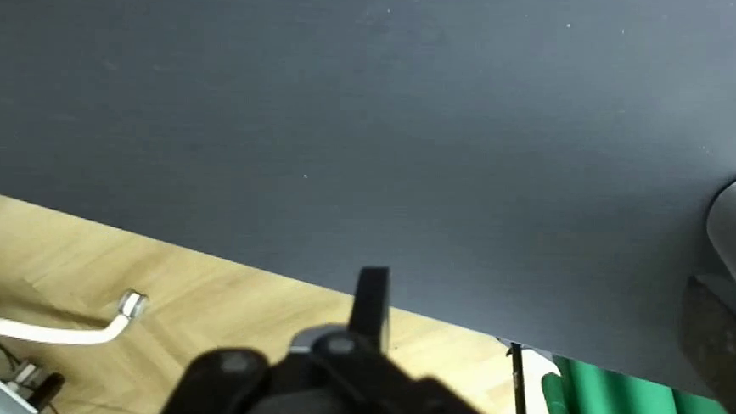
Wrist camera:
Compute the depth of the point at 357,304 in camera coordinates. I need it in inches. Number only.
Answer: 5.4
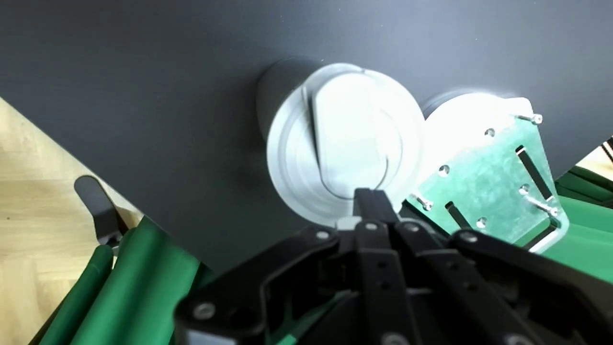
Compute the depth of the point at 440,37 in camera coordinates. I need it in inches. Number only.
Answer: 16.1
